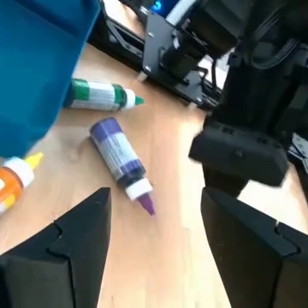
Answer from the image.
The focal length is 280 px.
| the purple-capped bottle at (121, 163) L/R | left |
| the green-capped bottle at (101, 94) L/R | left |
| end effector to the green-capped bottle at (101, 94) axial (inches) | 9.8 |
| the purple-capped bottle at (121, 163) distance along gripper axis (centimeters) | 18.9 |
